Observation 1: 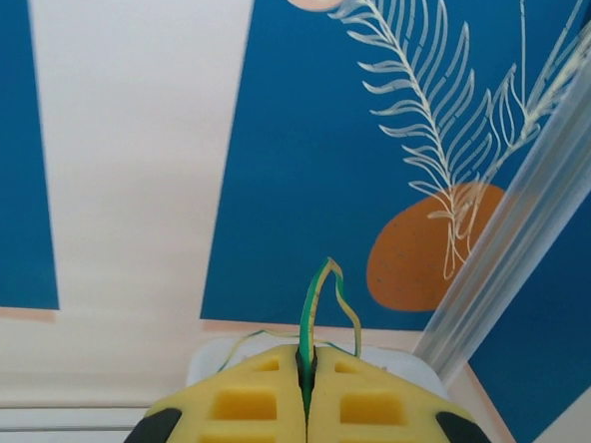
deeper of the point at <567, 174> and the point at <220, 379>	The point at <567, 174>.
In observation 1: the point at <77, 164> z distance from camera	280 mm.
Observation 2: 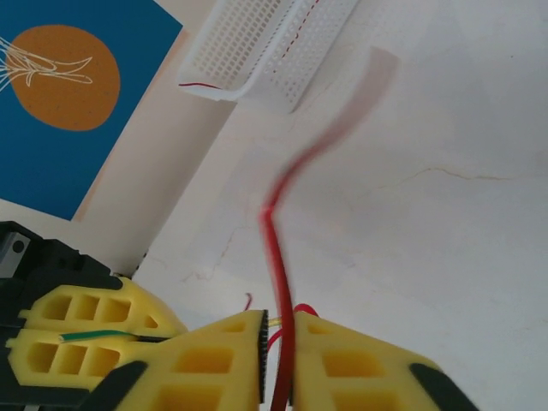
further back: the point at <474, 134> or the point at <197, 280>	The point at <197, 280>.
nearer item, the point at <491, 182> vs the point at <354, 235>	The point at <491, 182>.
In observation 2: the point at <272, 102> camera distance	463 mm.
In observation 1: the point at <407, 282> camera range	398 mm.
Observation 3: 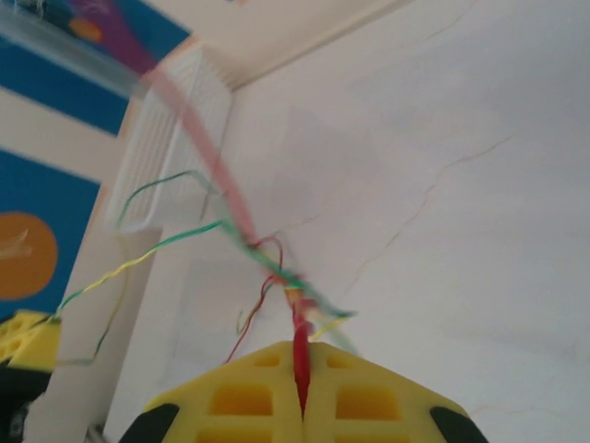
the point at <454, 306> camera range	325 mm.
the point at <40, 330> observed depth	316 mm.
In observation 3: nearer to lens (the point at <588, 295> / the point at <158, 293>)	The point at <588, 295>.
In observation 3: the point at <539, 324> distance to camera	275 mm.
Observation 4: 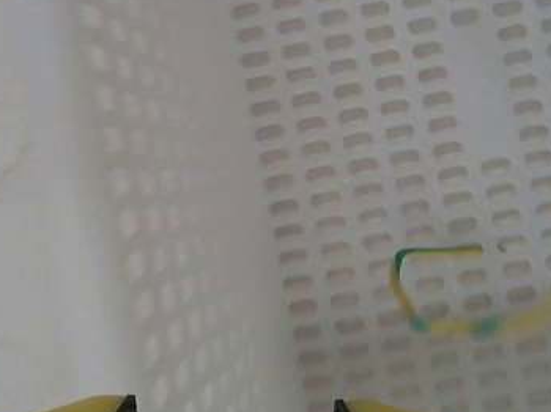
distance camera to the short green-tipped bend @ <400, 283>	234 mm.
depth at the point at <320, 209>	234 mm.
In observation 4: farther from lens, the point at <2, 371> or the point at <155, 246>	The point at <2, 371>.
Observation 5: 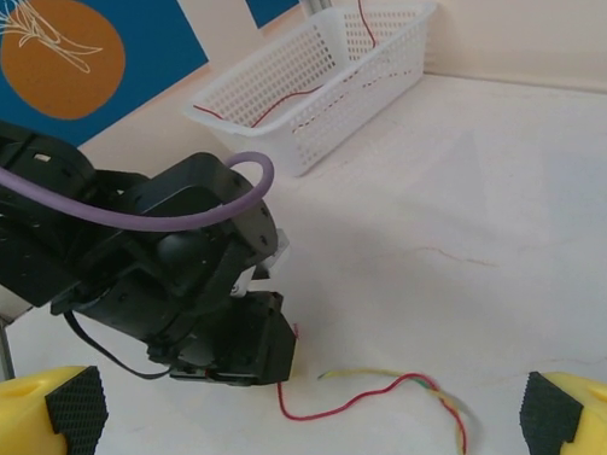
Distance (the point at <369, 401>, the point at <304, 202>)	292 mm.
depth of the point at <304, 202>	603 mm.
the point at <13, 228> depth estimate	223 mm.
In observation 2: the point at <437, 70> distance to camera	358 mm.
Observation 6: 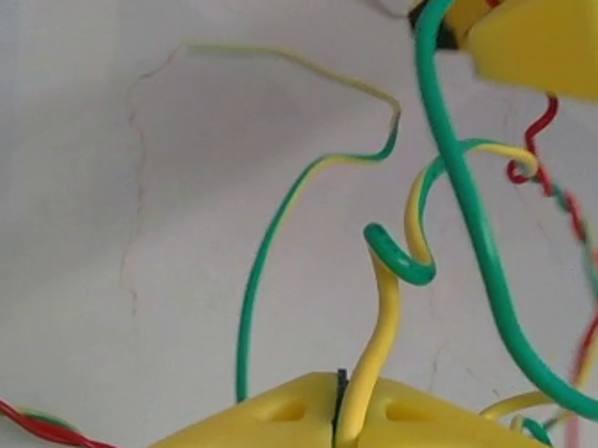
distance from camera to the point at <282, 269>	376 mm.
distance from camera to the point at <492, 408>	349 mm.
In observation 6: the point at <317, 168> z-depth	428 mm.
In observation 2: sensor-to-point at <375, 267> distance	323 mm.
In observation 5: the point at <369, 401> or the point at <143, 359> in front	The point at <369, 401>.
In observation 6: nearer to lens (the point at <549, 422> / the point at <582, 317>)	The point at <549, 422>.
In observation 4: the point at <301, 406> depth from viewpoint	232 mm.
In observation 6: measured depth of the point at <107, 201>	371 mm.
